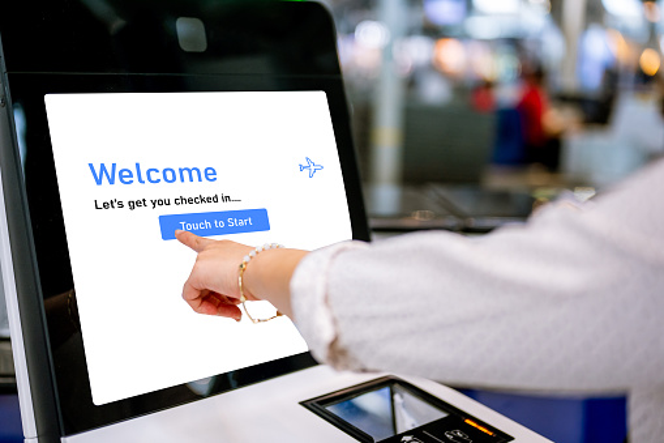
<question>I need to know: is the white screen display over 460mm from the camera? Answer yes or no.</question>
<answer>Yes</answer>
<question>Distance of the gold bracelet at <241, 277> from the lens (mm)?</question>
<answer>1000mm</answer>
<question>In terms of depth, which comes first from the camera: point <385, 288> or point <214, 39>?</question>
<answer>Point <385, 288></answer>
<question>Compute the norm of the vector from the white screen display at <197, 194> to the gold bracelet at <241, 277>. Report lengths in mm.</question>
<answer>155mm</answer>
<question>What depth does the camera see point <176, 295> at (mm)?</question>
<answer>1090mm</answer>
